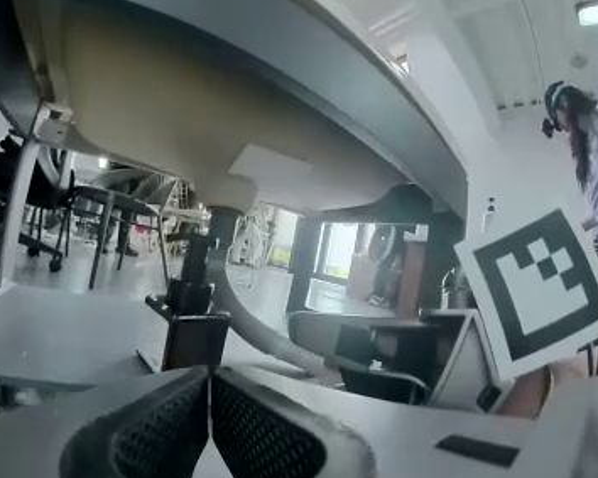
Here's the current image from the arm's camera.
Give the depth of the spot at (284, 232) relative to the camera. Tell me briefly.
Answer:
Depth: 231.6 inches.
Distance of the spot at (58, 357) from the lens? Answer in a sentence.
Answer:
The camera is 6.0 inches from the spot at (58, 357).
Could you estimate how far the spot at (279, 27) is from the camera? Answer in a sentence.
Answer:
That's 6.0 inches.
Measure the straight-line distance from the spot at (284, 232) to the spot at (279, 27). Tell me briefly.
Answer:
Looks like 226.0 inches.
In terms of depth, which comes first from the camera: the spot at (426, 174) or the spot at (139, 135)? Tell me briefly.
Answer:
Closer: the spot at (139, 135)
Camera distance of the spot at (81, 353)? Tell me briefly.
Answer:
7.0 inches or so.
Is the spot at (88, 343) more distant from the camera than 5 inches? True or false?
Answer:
True.
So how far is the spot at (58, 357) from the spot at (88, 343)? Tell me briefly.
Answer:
Looks like 1.8 inches.
